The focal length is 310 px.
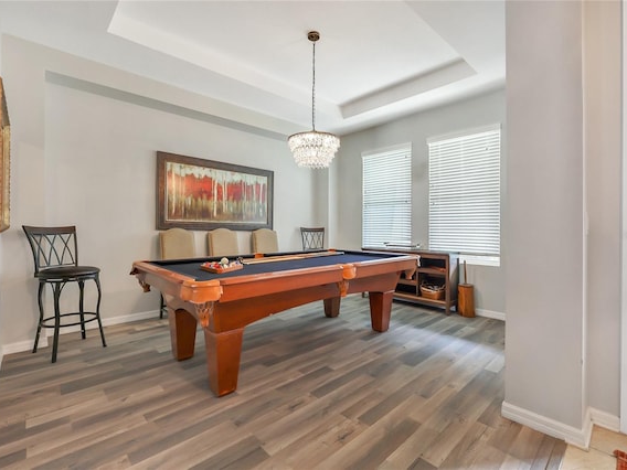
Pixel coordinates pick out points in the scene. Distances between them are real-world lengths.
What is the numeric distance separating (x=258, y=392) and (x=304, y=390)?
0.32m

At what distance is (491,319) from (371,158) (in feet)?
10.3

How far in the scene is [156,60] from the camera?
10.8ft

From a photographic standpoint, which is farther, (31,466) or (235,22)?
(235,22)

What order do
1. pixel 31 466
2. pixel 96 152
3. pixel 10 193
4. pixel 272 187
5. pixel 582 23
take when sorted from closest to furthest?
pixel 31 466 < pixel 582 23 < pixel 10 193 < pixel 96 152 < pixel 272 187

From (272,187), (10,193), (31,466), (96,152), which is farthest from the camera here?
(272,187)

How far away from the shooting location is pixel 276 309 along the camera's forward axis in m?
2.35

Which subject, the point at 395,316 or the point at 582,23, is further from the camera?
the point at 395,316

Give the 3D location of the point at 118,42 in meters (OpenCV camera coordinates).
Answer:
(-1.86, -1.83, 2.97)

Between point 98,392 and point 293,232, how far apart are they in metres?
3.89

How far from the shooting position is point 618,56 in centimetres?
179

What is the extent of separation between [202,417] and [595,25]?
3257 millimetres

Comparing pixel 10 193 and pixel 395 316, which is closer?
pixel 10 193

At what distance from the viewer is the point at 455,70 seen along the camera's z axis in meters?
3.77

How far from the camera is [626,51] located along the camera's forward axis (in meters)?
1.75

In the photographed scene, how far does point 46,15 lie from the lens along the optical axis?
8.50ft

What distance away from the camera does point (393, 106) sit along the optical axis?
15.0 feet

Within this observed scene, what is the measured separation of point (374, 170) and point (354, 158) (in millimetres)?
512

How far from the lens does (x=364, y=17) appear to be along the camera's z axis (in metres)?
2.92

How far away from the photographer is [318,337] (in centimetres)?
327

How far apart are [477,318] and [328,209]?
3.05m

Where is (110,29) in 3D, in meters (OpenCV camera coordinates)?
(-1.85, -1.88, 2.85)

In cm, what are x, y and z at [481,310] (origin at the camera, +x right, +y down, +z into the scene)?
(219, 99, 415)
